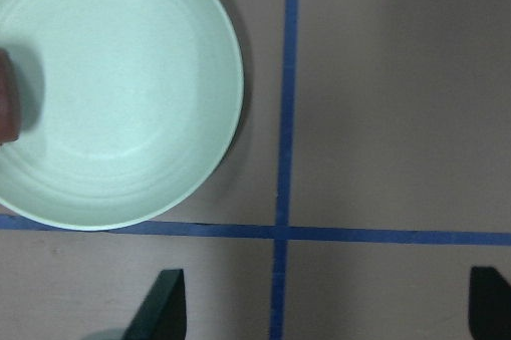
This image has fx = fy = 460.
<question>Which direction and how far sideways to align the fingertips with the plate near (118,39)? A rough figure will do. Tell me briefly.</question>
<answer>Should be 131 millimeters left.</answer>
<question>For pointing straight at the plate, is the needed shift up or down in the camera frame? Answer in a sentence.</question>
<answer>It has to go up to point at the plate.</answer>
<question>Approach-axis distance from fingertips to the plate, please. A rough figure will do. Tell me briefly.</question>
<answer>Around 175 millimeters to go.</answer>
